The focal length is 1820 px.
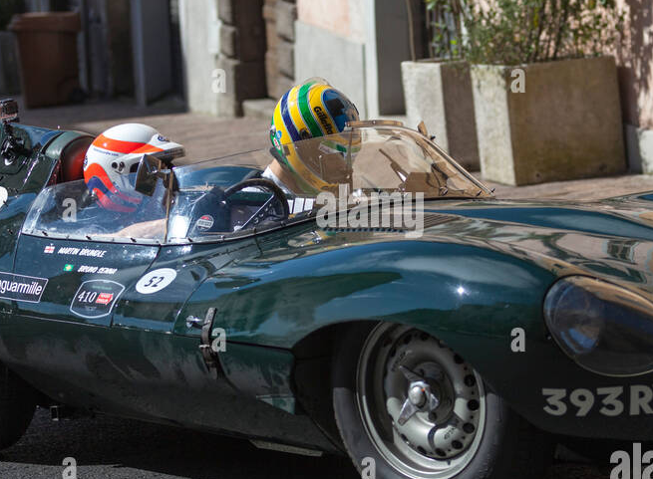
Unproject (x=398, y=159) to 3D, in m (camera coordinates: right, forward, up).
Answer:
(0.23, 5.88, 0.26)

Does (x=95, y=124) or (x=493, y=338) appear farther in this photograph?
(x=95, y=124)

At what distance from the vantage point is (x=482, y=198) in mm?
5960

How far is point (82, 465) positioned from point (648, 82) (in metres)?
6.72

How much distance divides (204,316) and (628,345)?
1.35m

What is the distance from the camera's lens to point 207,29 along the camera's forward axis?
19.3m

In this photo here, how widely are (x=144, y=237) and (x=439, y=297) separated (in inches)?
52.4

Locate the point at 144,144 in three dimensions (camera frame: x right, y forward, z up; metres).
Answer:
(-0.62, 6.18, 0.32)

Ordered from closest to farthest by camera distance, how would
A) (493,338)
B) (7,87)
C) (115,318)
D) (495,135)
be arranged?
(493,338)
(115,318)
(495,135)
(7,87)

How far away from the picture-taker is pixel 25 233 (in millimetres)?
6100

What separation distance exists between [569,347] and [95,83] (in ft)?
61.6

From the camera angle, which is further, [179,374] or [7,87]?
[7,87]

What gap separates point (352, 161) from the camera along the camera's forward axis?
5772mm

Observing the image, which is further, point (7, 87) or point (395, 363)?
point (7, 87)

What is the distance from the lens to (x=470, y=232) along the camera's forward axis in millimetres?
5254

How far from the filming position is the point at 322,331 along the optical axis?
16.5ft

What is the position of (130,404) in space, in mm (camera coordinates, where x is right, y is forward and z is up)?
(-611, 5668, -515)

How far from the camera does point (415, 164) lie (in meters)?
5.92

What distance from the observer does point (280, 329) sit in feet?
16.6

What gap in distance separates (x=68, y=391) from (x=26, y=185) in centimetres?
90

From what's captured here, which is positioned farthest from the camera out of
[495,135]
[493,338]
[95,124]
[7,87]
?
[7,87]

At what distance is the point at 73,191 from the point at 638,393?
91.2 inches

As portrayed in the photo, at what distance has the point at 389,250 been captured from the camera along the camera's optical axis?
5.01 meters
